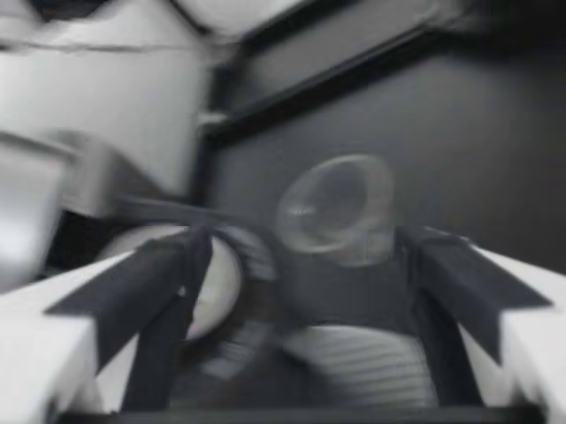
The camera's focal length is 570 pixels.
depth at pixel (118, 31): 73.7cm
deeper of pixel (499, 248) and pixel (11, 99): Pixel (11, 99)
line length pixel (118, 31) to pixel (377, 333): 53.7cm
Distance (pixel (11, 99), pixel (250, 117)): 25.4cm
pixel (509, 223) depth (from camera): 41.7cm
